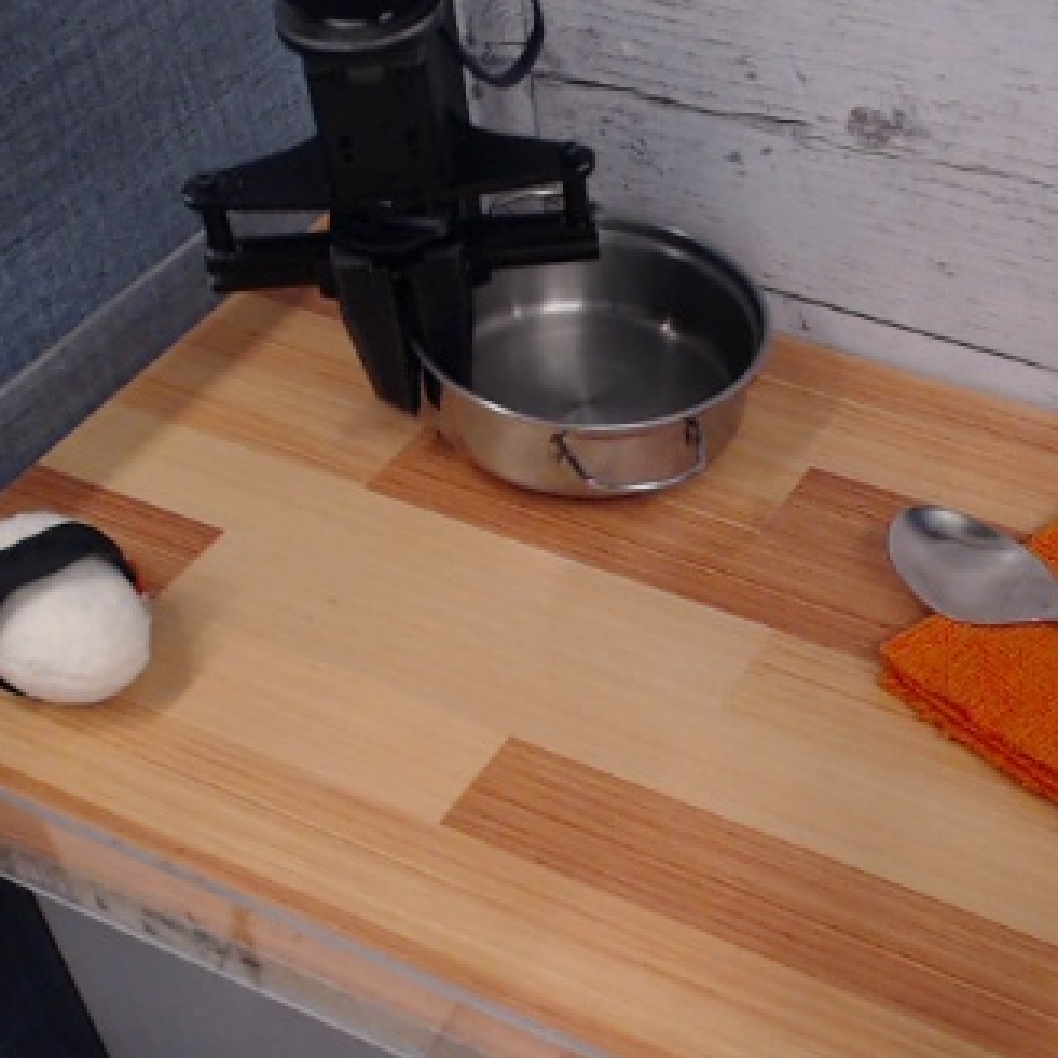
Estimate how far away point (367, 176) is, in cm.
48.6
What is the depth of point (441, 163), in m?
0.497
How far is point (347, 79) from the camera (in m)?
0.467
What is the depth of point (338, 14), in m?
0.456
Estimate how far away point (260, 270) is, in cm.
50.9
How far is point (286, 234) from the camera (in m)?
0.510
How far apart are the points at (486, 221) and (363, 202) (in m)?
0.037
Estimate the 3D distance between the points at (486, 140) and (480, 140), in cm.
0.2
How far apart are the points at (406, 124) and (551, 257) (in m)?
0.056
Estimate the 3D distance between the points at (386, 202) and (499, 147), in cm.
3.6
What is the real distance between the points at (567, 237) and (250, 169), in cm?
8.1
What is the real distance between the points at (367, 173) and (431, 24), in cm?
4.3
